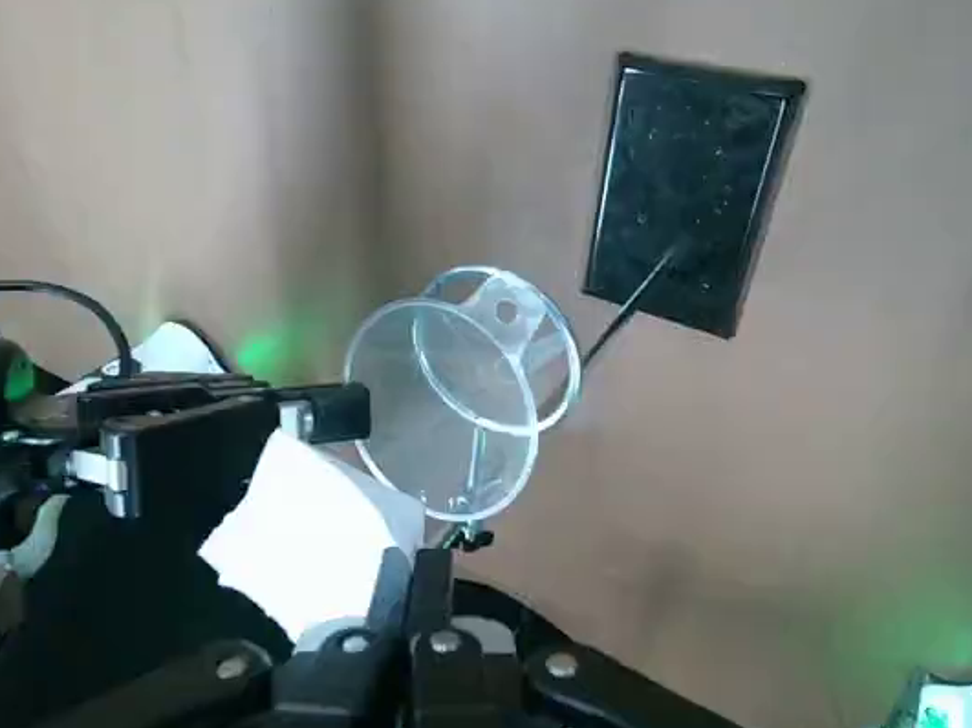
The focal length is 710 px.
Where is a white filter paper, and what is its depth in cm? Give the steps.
Position in the image: (304, 533)
Endpoints: (268, 616), (359, 470)
Apparent span = √((359 − 268)² + (616 − 470)²) = 172 px
Real span ≈ 4.0 cm
Distance from the camera = focal length × real span ÷ apparent span = 710 × 4.0 ÷ 172 = 16.5 cm
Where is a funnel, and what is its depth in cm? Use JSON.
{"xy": [464, 375], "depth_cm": 33.8}
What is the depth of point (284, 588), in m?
0.17
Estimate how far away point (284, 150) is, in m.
0.77
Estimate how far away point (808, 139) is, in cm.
49.8
